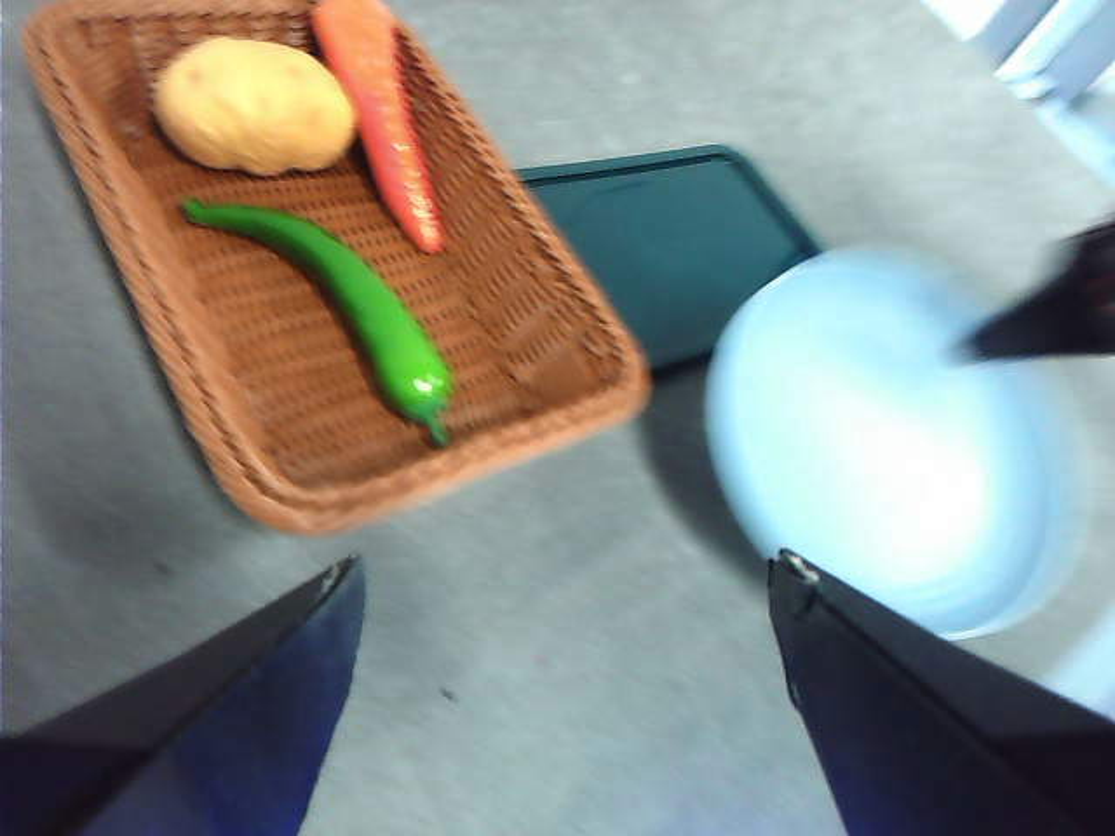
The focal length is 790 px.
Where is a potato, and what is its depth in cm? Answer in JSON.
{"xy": [253, 105], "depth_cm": 37.5}
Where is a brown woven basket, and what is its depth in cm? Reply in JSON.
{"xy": [291, 425], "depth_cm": 35.1}
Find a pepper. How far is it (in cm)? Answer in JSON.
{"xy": [412, 373], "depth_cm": 35.1}
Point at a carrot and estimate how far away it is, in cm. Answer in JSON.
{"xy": [358, 35], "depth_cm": 41.1}
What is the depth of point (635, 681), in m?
0.358
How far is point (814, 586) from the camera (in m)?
0.114
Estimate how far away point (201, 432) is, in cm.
28.4
